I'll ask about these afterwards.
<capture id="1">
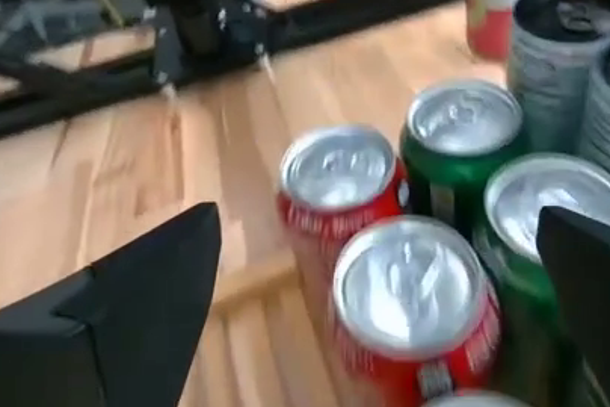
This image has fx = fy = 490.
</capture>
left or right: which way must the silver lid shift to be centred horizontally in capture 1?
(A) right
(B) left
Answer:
B
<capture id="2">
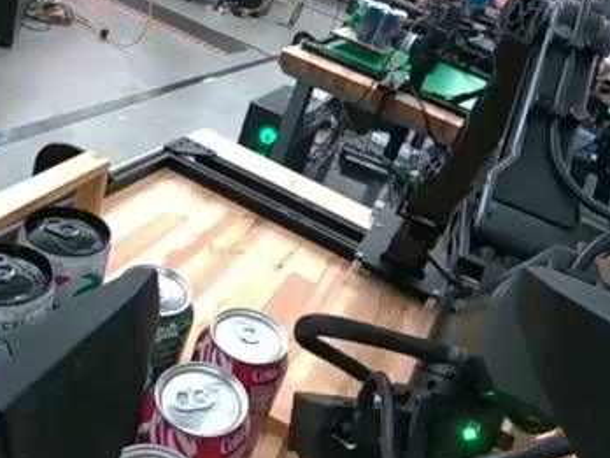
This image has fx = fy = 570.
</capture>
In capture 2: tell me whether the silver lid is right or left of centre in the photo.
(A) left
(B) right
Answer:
A
